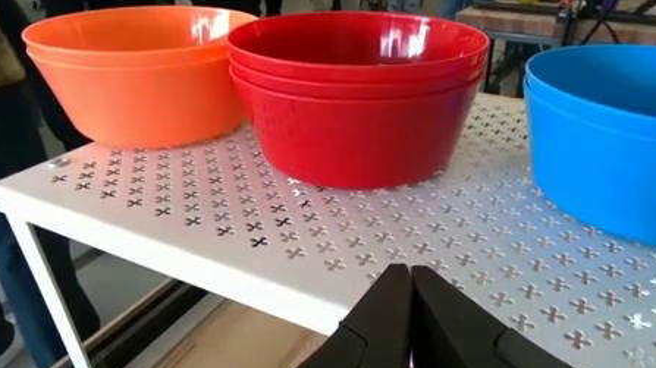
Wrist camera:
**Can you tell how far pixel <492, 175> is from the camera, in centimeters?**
23.1 cm.

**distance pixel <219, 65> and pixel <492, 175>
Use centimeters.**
14.5 cm.

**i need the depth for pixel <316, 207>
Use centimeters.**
20.7 cm.

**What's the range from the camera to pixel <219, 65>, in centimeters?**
24.3 cm.

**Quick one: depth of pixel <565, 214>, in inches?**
7.7 in.

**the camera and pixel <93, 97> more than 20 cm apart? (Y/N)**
Y.

